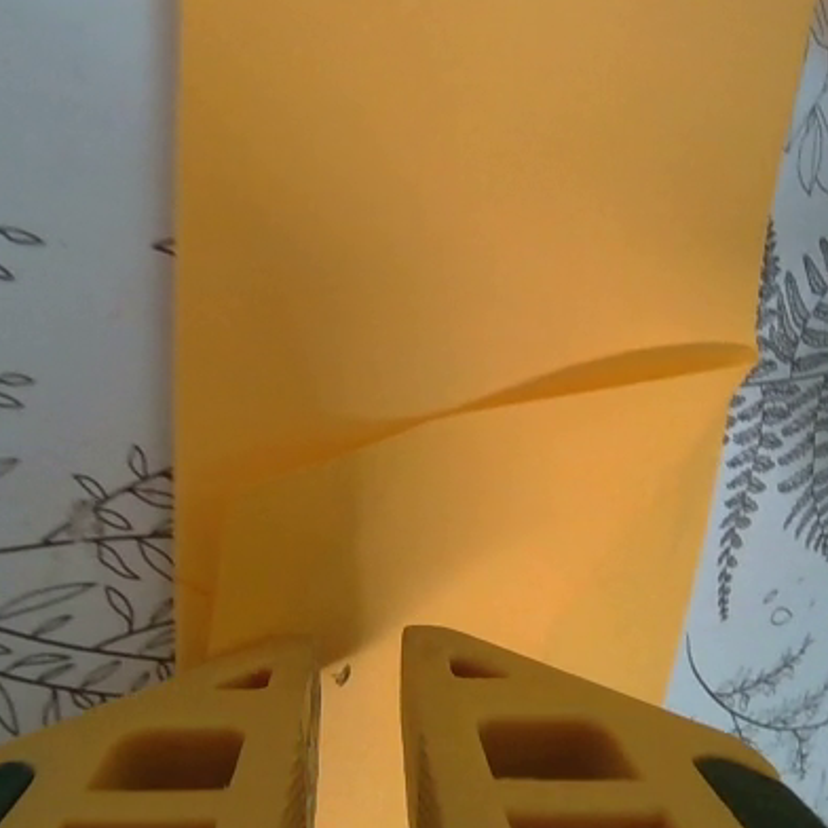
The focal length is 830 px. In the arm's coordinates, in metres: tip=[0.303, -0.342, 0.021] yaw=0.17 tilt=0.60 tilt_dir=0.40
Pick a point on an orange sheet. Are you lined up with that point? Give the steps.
Orange sheet: at (486, 85)
Going straight down, the gripper lands at: (322, 634)
Gap right in the picture ≈ 0.023 m
Gap up in the picture ≈ 0.062 m
Picture right, in the arm's axes = (cos(yaw), sin(yaw)) = (cos(0.17), sin(0.17)) = (0.986, 0.169)
Picture up, in the arm's axes = (-sin(yaw), cos(yaw)) = (-0.169, 0.986)
Move = gap right * picture right + gap up * picture up = 0.023 * (0.986, 0.169) + 0.062 * (-0.169, 0.986) = (0.012, 0.065) m
Goal = tip + move = (0.303, -0.342) + (0.012, 0.065) = (0.315, -0.277) m
Distance to move = sqrt(0.012^2 + 0.065^2) = 0.066 m
Lined up (within 0.02 m)? 0.066 >= 0.02, so no
